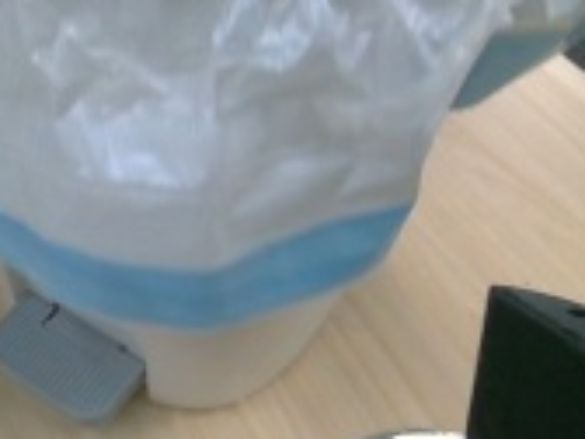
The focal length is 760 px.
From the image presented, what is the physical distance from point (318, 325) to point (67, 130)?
21.4cm

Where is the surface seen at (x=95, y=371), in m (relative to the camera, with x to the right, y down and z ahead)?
(-0.084, 0.065, 0.315)

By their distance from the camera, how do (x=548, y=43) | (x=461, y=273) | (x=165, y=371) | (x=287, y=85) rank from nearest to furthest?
(x=287, y=85) < (x=548, y=43) < (x=165, y=371) < (x=461, y=273)

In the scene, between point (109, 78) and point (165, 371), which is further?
point (165, 371)

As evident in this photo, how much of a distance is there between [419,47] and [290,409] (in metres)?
0.228

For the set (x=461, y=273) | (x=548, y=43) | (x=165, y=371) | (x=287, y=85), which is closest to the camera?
(x=287, y=85)

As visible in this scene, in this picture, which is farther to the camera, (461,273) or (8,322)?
(461,273)

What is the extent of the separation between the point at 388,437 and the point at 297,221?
0.075 m

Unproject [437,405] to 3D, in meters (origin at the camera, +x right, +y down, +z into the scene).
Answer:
(0.065, 0.087, 0.369)

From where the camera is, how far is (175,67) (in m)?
0.154

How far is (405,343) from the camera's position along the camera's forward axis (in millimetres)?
387

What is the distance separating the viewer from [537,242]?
0.441 meters

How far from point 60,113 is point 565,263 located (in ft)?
1.107

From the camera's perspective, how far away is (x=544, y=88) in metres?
0.519

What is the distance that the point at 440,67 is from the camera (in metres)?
0.166

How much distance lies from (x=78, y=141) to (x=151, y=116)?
17 mm

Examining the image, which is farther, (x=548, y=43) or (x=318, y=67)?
(x=548, y=43)

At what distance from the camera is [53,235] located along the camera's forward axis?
177 mm

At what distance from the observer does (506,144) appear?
48.4 centimetres

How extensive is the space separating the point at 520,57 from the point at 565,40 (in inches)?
0.57

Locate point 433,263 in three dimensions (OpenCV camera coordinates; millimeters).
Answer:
(70, 24, 421)

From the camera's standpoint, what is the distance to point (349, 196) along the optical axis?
178 mm

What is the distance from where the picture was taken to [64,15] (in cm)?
15.2
